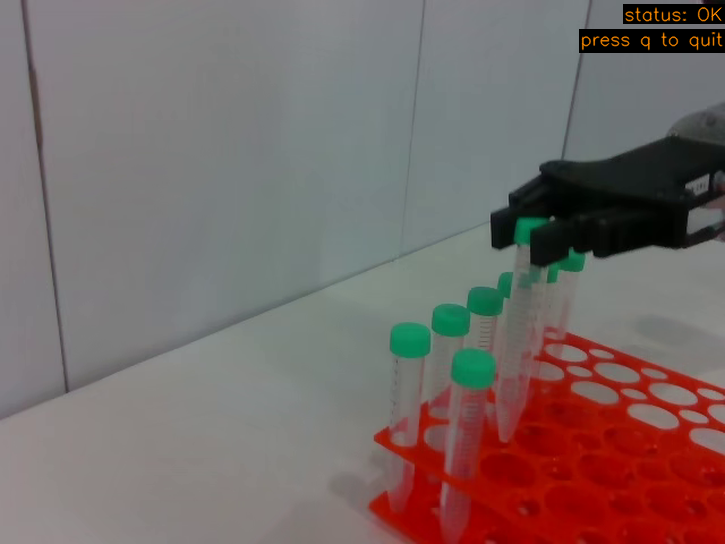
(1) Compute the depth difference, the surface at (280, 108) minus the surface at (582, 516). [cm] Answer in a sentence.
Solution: The gap is 22.8 centimeters.
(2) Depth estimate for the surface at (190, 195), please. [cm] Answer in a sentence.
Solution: The depth is 53.2 centimeters.
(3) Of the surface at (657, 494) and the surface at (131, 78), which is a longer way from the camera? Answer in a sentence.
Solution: The surface at (131, 78) is the more distant one.
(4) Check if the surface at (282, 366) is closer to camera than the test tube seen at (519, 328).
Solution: Nope.
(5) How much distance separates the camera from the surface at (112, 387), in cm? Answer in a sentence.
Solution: That's 49.7 centimeters.
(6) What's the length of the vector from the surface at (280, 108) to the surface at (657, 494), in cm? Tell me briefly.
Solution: Straight line: 39.8 centimeters.
